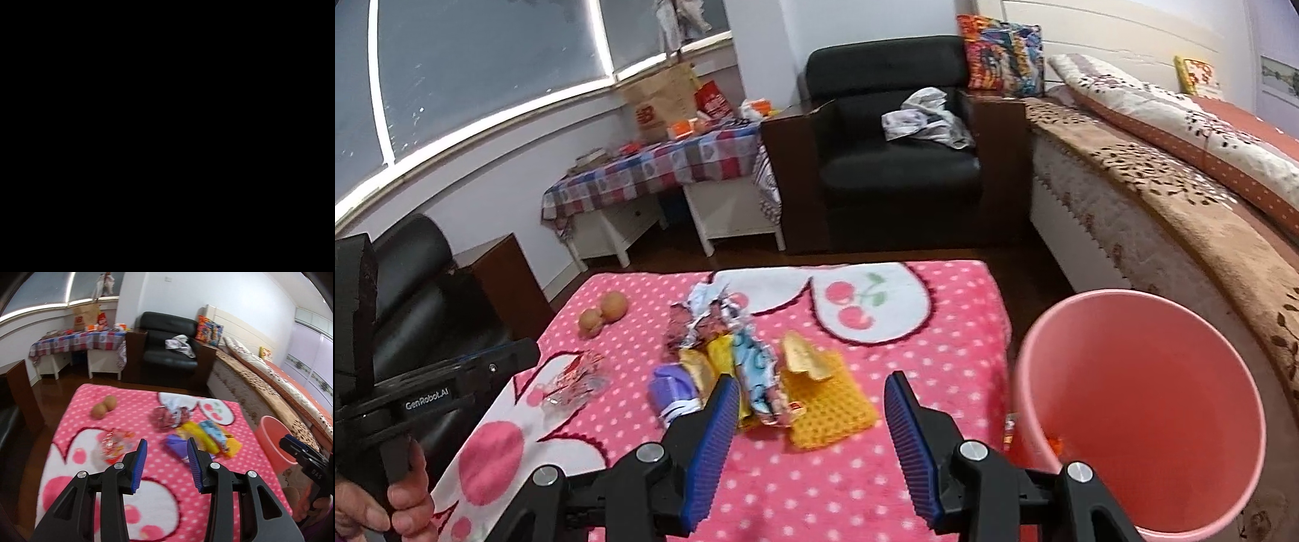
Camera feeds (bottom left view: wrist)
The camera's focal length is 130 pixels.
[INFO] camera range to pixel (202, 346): 1.108 metres
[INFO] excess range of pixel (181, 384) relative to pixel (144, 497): 1.185 metres
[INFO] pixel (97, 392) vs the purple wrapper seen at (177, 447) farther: pixel (97, 392)
